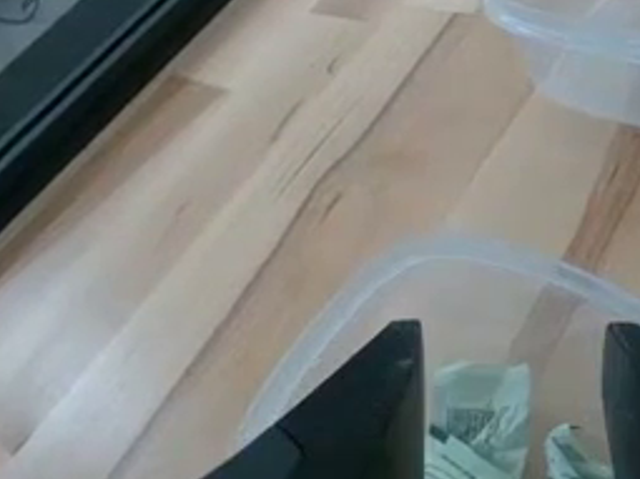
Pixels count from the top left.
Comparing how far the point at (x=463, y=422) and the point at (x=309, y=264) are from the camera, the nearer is the point at (x=463, y=422).
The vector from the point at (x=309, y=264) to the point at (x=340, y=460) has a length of 8.3 inches.
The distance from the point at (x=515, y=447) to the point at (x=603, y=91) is 4.8 inches.
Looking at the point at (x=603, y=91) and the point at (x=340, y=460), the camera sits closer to the point at (x=340, y=460).
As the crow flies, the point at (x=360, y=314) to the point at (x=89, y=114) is 7.4 inches.
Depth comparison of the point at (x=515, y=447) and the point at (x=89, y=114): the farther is the point at (x=89, y=114).
